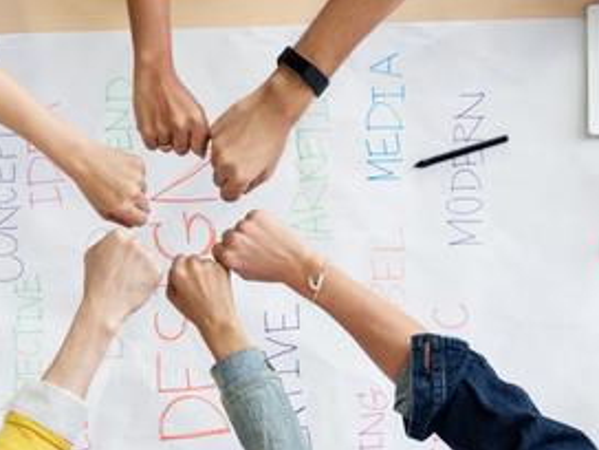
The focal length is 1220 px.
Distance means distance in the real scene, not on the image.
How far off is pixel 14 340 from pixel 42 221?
0.55 ft

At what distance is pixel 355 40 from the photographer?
58.5 inches

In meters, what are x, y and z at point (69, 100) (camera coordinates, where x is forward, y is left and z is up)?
(1.64, 0.31, 0.17)

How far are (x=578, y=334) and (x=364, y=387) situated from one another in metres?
0.30

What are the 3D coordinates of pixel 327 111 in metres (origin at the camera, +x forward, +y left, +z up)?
(1.66, -0.04, 0.16)

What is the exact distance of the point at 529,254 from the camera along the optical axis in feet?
5.49

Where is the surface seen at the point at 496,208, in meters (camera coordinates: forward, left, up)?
(1.67, -0.27, 0.02)

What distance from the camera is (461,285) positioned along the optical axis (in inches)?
66.0

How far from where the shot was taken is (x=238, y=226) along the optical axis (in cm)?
151

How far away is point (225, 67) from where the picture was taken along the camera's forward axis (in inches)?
65.1

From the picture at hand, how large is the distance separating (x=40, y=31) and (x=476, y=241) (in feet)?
2.16

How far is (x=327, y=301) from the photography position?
1.50m

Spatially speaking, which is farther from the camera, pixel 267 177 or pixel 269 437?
pixel 267 177

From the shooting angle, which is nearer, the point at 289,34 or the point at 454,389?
the point at 454,389

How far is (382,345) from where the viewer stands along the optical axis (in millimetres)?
1465

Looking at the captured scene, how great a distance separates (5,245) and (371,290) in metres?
0.50

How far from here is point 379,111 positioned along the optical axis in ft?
5.46

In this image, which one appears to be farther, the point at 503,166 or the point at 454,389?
the point at 503,166

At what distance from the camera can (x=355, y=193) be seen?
1670mm

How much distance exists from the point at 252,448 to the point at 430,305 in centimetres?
43

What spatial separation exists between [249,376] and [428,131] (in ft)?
1.58
